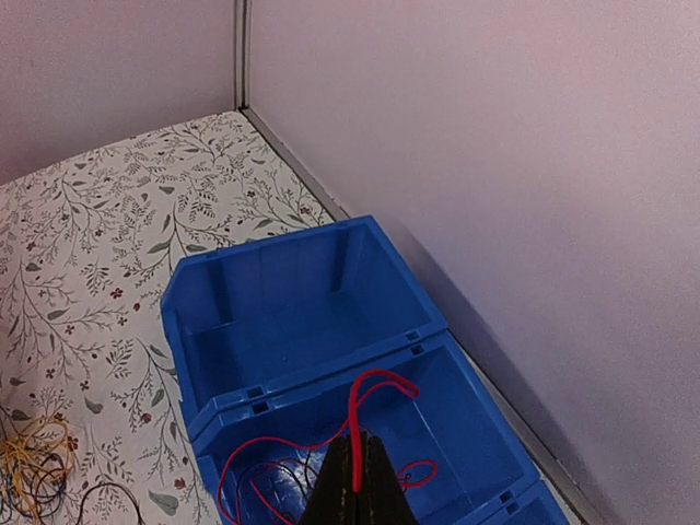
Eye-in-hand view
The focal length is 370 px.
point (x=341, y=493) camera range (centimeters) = 7
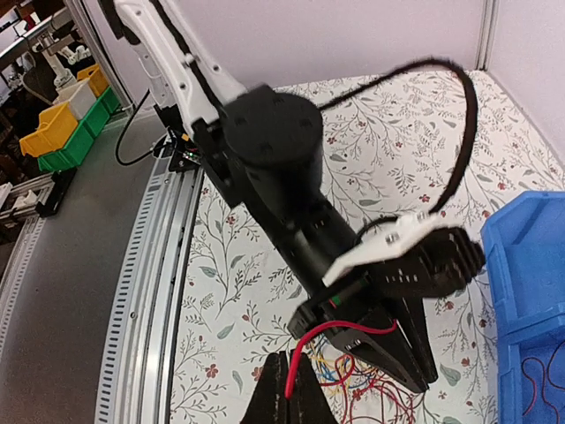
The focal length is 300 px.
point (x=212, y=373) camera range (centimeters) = 34
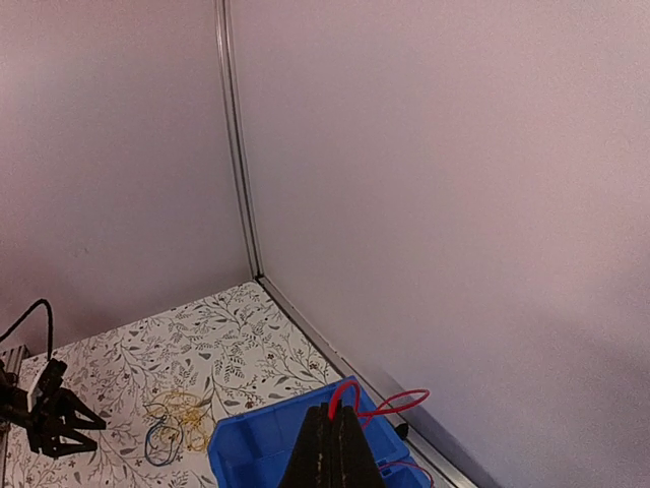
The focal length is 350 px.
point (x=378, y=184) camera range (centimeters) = 42
